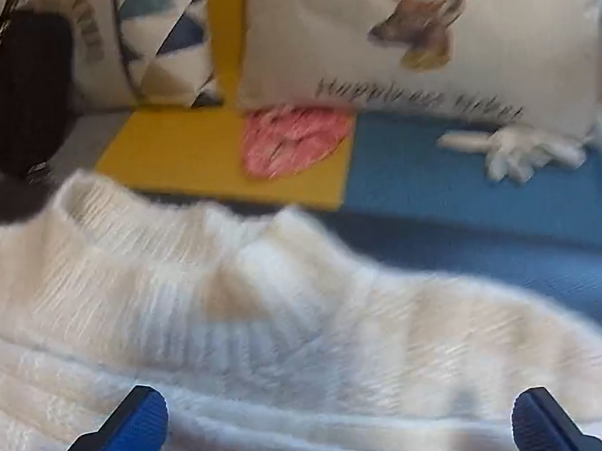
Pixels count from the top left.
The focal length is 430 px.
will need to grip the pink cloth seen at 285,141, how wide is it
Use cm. around 12.9 centimetres
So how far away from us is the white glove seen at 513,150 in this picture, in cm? around 49.6 centimetres
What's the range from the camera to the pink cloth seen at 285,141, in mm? around 521 millimetres
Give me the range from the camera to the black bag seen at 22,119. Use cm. around 47.9 centimetres
